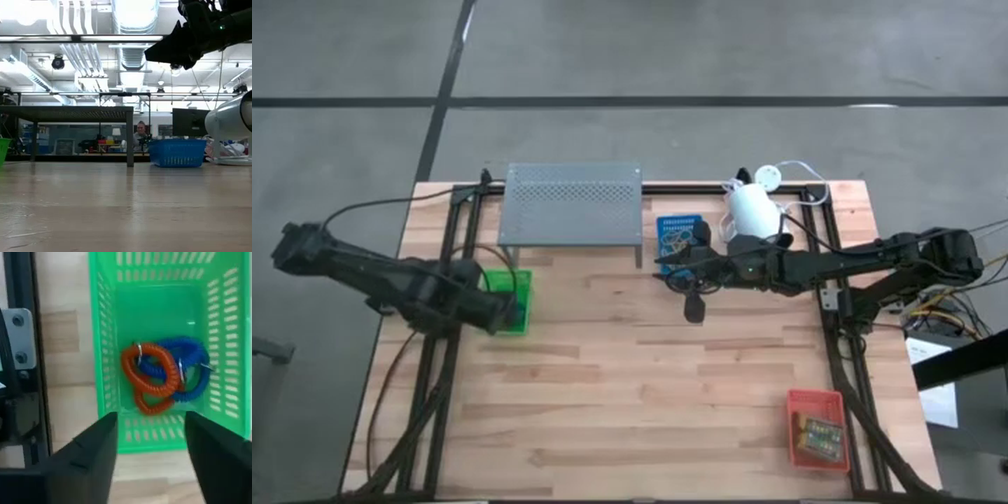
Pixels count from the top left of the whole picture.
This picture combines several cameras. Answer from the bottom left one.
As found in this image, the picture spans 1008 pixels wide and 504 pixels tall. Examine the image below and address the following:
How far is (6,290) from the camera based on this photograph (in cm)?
19.5

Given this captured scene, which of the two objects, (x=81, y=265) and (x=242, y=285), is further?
(x=81, y=265)

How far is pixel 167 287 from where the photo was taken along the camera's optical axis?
0.215 m

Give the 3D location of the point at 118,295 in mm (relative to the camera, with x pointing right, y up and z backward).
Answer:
(-7, 79, -216)

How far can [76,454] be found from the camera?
0.211 ft

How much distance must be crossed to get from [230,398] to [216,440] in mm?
126

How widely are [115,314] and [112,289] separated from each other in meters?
0.023

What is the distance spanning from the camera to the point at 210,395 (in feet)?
0.710

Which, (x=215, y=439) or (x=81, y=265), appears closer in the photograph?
(x=215, y=439)

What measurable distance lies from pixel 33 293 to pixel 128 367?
0.108 m

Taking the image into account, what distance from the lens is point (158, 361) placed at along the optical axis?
201 millimetres

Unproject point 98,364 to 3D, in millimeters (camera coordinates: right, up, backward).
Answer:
(-20, 9, -163)

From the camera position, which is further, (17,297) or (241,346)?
(17,297)

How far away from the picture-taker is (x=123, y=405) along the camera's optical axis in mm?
224

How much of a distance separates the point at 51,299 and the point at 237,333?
166mm

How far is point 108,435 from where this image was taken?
7.8cm

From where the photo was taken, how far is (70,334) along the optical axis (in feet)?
0.717
